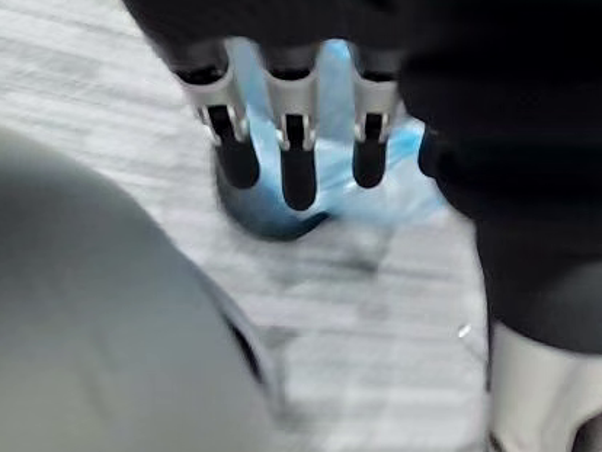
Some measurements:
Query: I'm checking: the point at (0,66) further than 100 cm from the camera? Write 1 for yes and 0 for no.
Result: 0
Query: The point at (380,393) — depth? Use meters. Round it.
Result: It's roughly 0.62 m from the lens.
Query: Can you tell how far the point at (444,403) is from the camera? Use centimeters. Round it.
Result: I'd estimate 64 cm.
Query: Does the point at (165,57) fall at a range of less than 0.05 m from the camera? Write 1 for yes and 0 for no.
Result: 0
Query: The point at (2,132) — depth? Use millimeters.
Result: It's about 183 mm away.
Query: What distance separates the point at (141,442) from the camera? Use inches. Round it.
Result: Estimated at 6 in.
